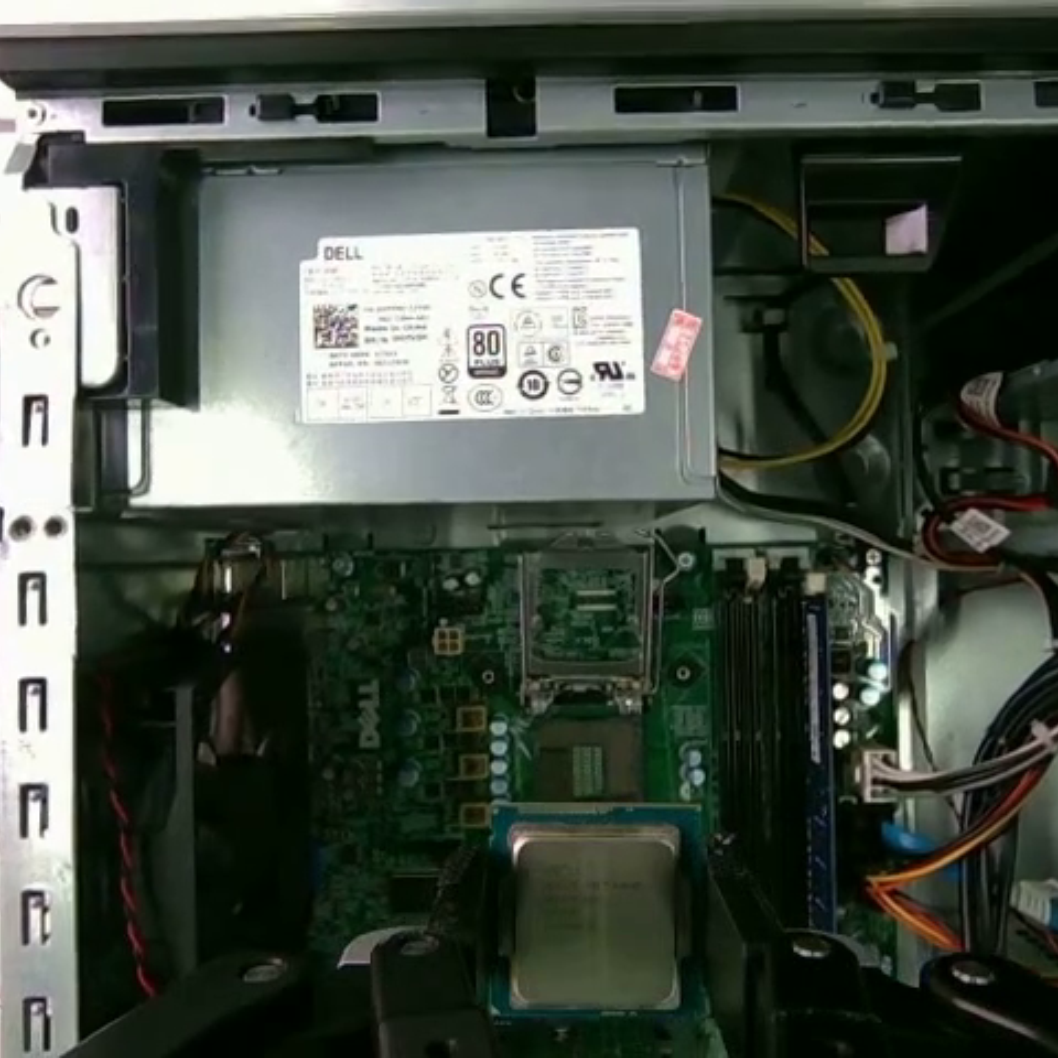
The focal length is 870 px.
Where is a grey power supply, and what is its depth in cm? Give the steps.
Location: (439, 331)
Opposite edges: (201, 332), (705, 324)
Apparent size = √((705 - 201)² + (332 - 324)²) = 504 px
Real size ≈ 11.5 cm
Depth = focal length × real size / apparent size = 870 × 11.5 / 504 = 19.9 cm
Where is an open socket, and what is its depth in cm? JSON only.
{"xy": [591, 761], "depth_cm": 33.4}
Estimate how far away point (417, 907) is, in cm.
33.3
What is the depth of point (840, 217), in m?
0.20
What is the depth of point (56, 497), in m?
0.18
